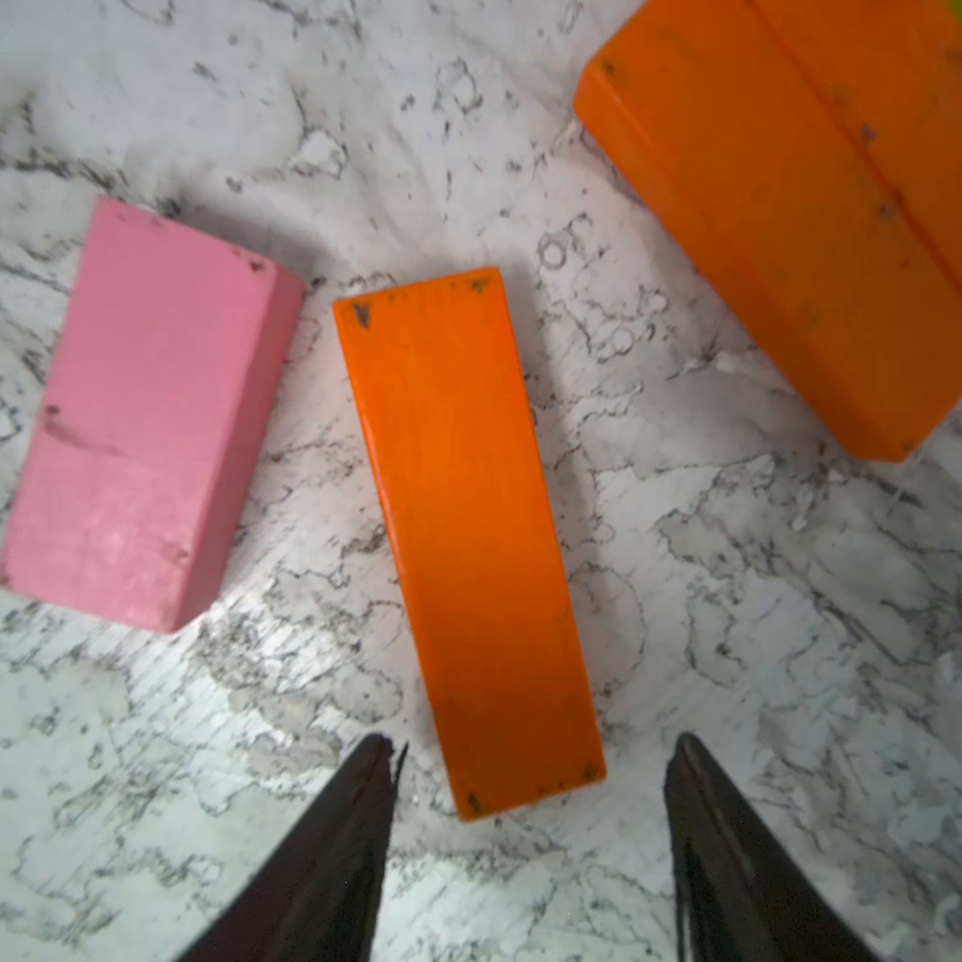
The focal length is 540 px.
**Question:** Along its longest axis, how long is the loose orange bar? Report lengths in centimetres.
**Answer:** 9.0 centimeters

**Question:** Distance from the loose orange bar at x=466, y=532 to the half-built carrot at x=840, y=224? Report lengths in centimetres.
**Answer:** 8.5 centimeters

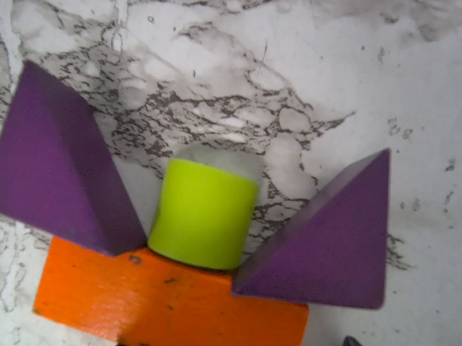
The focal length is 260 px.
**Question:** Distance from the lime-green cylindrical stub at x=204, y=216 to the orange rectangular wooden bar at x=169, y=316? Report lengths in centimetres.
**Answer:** 3.3 centimeters

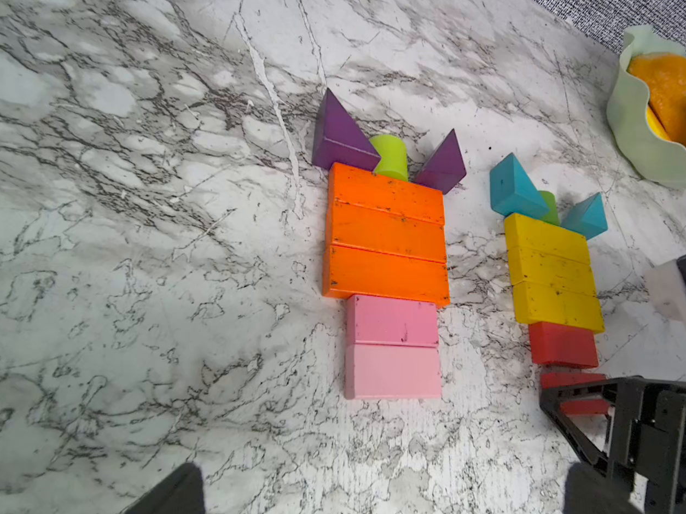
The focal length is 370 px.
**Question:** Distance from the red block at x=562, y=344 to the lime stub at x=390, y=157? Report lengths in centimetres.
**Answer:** 19.1 centimeters

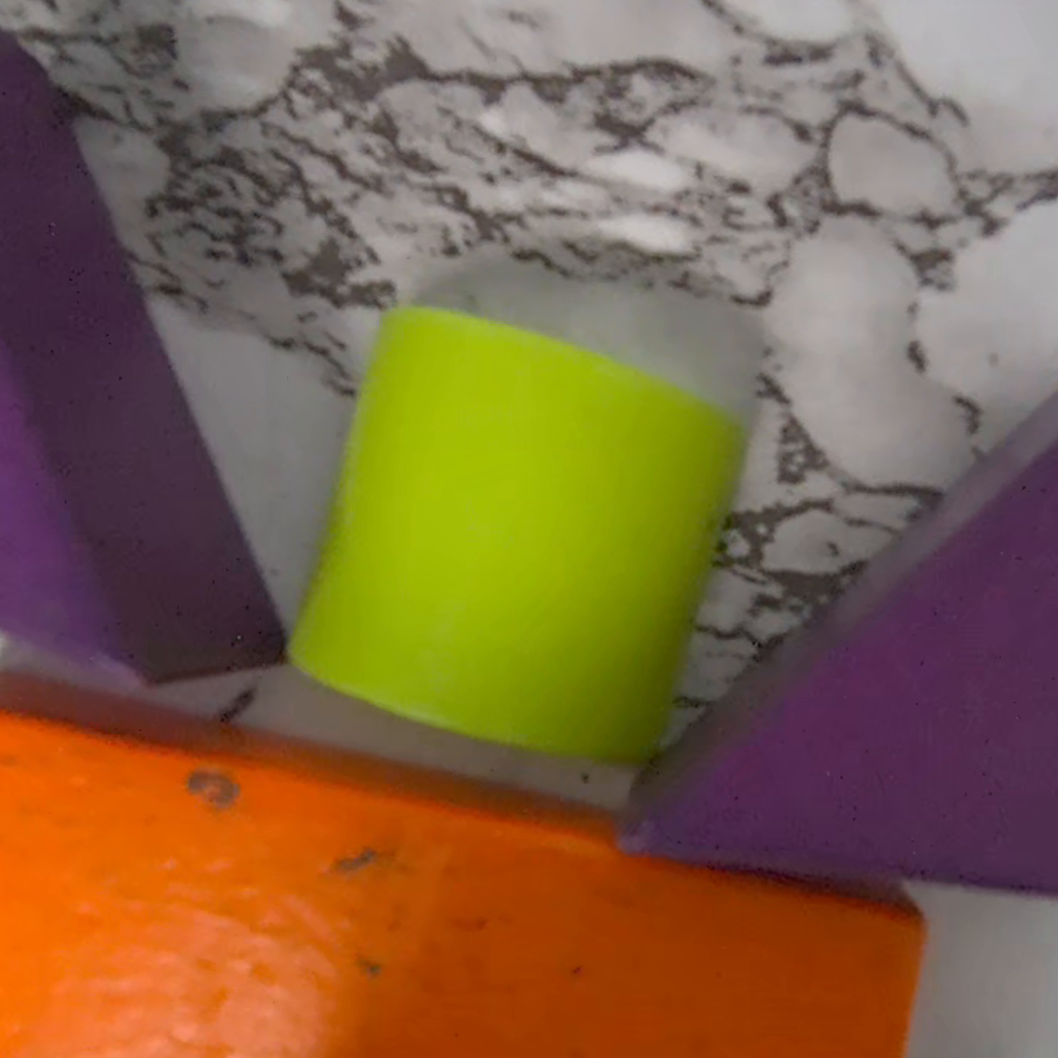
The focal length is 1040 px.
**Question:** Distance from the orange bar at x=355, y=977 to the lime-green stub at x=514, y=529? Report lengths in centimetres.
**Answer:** 3.6 centimeters

